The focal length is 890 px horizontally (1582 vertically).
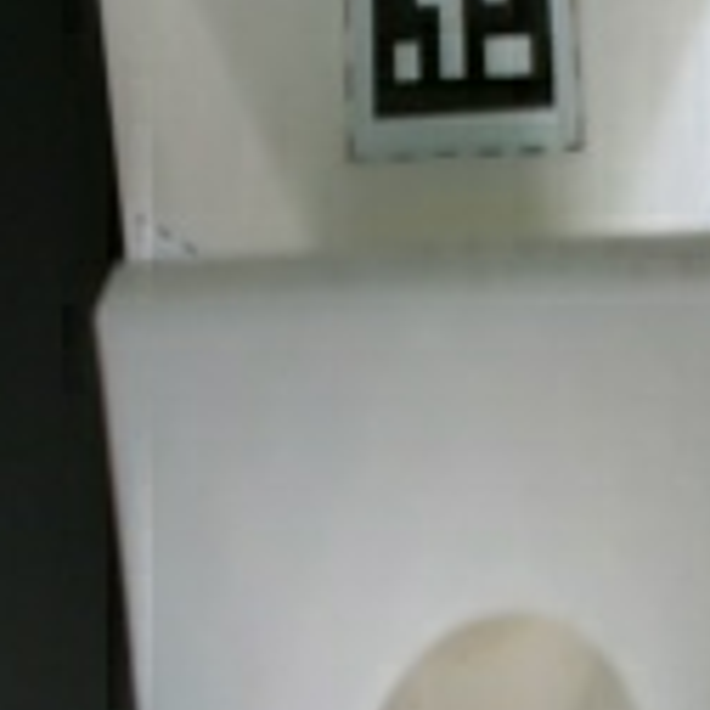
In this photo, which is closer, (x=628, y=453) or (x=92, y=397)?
(x=628, y=453)

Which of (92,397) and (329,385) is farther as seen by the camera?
(92,397)

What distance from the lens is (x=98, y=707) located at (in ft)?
0.49

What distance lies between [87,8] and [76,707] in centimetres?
6.5

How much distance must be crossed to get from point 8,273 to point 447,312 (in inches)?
3.78

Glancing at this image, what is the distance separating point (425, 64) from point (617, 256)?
0.05 metres

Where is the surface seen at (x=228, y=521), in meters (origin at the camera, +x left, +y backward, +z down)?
(0.008, -0.059, 0.006)

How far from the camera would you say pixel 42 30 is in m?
0.12

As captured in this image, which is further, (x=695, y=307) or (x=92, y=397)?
(x=92, y=397)

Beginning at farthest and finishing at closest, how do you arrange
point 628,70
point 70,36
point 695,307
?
point 70,36
point 628,70
point 695,307

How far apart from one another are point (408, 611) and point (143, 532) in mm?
17

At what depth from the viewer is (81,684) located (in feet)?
0.49

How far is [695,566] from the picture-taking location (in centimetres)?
5.8

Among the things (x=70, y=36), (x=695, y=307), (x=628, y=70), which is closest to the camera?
(x=695, y=307)

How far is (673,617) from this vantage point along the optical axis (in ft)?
0.20

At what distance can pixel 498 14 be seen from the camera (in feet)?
0.33

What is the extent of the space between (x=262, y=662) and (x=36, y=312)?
0.279ft

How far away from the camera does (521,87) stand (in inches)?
3.92

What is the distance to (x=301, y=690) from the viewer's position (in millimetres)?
61

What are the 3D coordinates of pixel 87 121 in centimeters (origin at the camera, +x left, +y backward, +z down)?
(3.7, -12.8, -1.8)

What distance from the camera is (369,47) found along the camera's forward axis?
93mm

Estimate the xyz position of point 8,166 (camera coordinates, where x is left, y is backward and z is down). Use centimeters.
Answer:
(4.8, -13.0, -1.5)

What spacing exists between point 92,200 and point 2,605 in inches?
1.67
